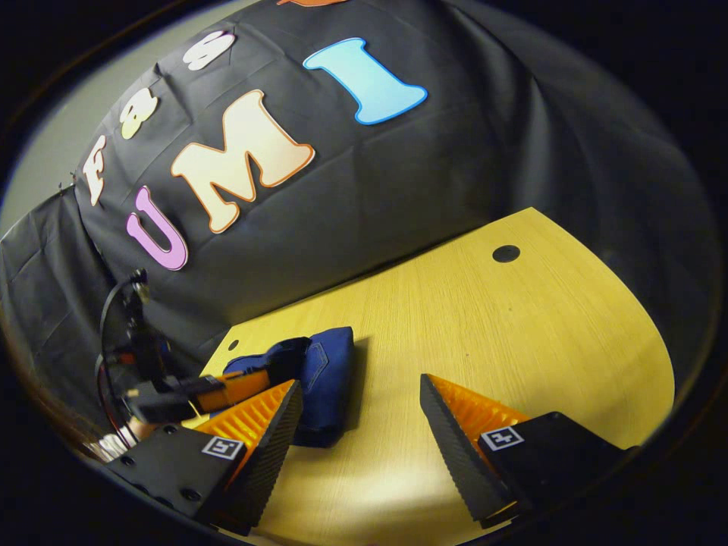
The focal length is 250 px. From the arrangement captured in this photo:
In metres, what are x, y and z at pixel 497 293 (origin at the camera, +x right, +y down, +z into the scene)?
(0.227, 0.037, 0.369)

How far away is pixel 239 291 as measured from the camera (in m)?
0.697

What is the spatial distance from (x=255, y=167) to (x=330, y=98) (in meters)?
0.248

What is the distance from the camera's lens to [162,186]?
19.45 inches

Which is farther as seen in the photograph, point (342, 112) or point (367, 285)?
point (367, 285)

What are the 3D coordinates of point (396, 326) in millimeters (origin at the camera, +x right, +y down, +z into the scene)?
(61, 111, 435)

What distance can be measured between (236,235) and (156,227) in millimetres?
338

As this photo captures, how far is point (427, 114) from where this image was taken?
0.397m

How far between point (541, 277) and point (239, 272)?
29.04 inches

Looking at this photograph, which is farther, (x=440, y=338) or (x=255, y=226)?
(x=255, y=226)

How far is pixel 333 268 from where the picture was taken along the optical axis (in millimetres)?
631

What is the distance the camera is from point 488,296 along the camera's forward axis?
1.224 ft

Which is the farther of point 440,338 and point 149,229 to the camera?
point 149,229

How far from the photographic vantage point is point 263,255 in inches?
24.20

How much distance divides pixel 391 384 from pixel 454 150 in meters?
0.523

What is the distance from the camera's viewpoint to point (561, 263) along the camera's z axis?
1.069 ft

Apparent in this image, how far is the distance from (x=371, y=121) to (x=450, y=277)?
399mm

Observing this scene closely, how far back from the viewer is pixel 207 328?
0.810m

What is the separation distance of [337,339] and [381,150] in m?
0.427

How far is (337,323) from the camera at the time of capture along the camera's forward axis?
1.750ft

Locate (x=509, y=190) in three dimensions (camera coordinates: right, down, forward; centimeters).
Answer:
(35.0, -22.5, 48.0)
